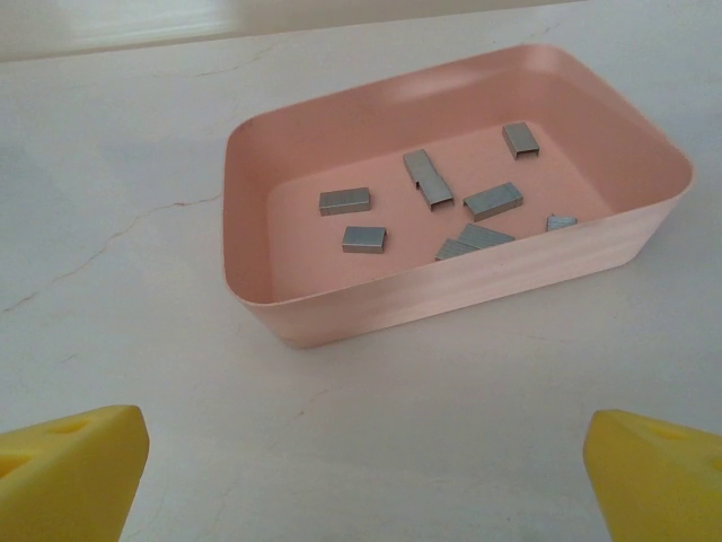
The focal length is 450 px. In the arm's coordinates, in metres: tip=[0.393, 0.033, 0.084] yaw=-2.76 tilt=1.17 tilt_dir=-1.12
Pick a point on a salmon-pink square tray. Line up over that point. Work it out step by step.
Salmon-pink square tray: pixel (605, 169)
Spot straight below the gripper: (398, 506)
Error right in the picture ≈ 0.105 m
Error up in the picture ≈ 0.132 m
Picture right, in the arm's axes = (cos(yaw), sin(yaw)) = (cos(-2.76), sin(-2.76)) = (-0.928, -0.372)
Picture up, in the arm's axes = (-sin(yaw), cos(yaw)) = (0.372, -0.928)
Move = error right * picture right + error up * picture up = 0.105 * (-0.928, -0.372) + 0.132 * (0.372, -0.928) = (-0.048, -0.162) m
New position = tip + move = (0.393, 0.033) + (-0.048, -0.162) = (0.345, -0.129) m
Length of the move = sqrt((-0.048)^2 + (-0.162)^2) = 0.169 m
Lined up before the move (within 0.02 m)? 0.169 >= 0.02, so no
